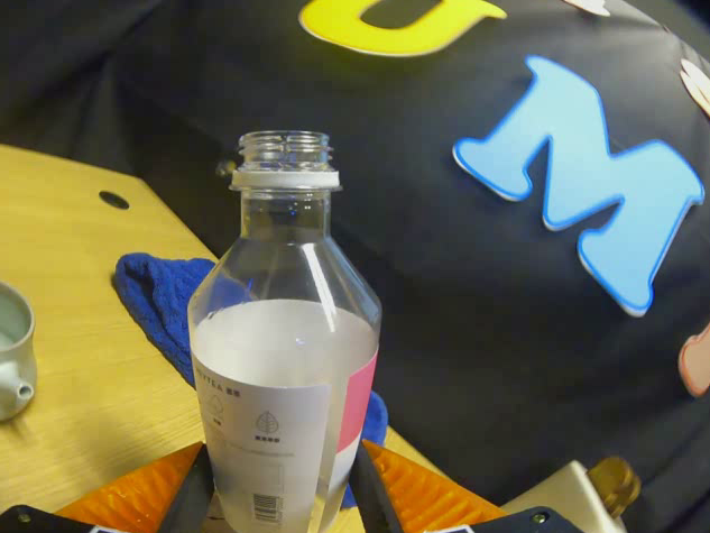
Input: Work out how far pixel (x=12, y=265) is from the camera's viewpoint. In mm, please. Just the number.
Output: 244
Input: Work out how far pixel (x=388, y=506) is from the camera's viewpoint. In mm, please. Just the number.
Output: 85
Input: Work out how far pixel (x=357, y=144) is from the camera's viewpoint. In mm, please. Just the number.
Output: 543
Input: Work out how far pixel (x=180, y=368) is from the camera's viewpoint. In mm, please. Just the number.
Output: 286
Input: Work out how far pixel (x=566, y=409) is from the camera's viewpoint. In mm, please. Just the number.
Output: 423
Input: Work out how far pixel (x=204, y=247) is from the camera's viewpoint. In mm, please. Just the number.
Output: 607
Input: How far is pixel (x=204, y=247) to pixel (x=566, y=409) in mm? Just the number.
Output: 670
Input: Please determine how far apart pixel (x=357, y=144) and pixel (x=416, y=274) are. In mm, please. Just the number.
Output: 246
